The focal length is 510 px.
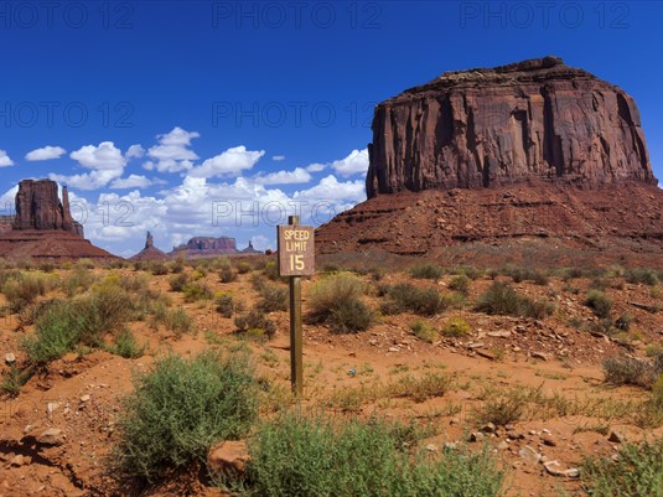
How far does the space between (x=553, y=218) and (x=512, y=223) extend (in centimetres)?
437

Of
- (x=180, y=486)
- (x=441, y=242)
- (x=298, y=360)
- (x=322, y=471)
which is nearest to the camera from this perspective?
(x=322, y=471)

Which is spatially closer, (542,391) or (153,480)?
(153,480)

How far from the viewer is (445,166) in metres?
68.4

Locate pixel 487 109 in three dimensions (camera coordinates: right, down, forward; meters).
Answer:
(20.74, -18.43, 68.11)

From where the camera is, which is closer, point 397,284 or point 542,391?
point 542,391

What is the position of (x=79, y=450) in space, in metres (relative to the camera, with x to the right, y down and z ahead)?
(-2.88, 2.32, 5.90)

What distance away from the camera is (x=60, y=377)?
764 cm

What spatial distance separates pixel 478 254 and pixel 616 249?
12.7 m

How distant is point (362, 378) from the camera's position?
8631mm

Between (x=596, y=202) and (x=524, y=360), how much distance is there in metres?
54.2

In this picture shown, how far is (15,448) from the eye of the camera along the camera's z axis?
630cm

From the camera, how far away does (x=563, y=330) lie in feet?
41.6

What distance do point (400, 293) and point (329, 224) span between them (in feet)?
177

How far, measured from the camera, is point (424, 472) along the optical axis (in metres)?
3.36

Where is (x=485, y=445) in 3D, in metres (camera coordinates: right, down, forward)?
(1.10, 1.41, 3.68)

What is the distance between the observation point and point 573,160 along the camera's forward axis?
6426 centimetres

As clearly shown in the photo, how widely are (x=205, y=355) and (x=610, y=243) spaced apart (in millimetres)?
49780

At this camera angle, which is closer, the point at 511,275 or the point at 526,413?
the point at 526,413

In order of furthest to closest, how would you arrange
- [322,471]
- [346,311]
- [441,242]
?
[441,242] → [346,311] → [322,471]

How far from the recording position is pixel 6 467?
6.07m

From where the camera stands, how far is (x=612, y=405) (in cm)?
607

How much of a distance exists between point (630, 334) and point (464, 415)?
10.8 meters
